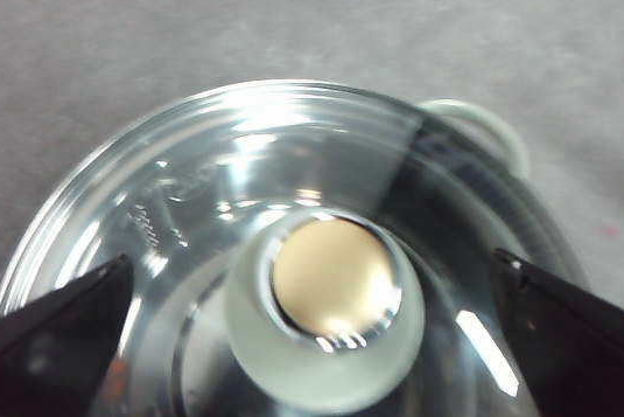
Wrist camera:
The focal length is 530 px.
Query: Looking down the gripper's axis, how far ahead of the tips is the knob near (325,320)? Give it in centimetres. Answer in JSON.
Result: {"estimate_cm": 2.2}
